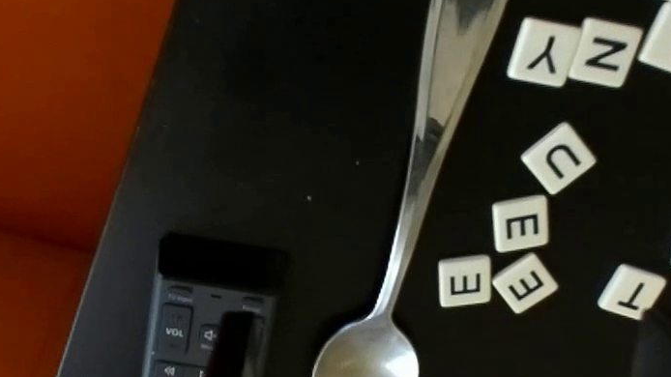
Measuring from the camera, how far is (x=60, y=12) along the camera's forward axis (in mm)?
625

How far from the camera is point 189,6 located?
8.45 inches

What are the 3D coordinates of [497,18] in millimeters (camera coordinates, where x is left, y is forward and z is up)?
(-47, 214, 49)

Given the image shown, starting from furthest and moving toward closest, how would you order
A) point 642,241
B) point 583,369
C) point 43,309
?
point 43,309 → point 583,369 → point 642,241

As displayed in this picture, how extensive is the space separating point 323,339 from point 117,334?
0.08 meters

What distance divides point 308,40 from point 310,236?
0.223 ft

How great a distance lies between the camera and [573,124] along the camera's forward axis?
0.23 meters

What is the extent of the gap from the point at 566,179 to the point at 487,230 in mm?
31

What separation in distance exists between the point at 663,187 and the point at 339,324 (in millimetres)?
122

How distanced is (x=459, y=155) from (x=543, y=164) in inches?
1.10

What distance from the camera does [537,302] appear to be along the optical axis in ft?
0.85

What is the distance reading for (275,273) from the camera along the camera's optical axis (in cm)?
24.9

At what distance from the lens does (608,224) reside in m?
0.25

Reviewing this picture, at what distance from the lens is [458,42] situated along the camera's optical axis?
216mm

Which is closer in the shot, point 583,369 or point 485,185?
point 485,185

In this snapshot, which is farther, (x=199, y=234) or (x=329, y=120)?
(x=199, y=234)

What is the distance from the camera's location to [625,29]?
8.63 inches

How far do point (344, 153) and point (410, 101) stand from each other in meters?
0.03

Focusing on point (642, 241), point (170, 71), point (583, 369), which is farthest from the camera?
point (583, 369)

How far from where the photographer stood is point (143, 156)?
237 millimetres

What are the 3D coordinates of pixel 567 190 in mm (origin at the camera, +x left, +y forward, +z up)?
(-78, 241, -1)

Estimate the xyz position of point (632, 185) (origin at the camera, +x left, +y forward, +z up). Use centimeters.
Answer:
(-9.9, 24.1, 0.1)

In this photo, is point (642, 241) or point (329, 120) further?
point (642, 241)
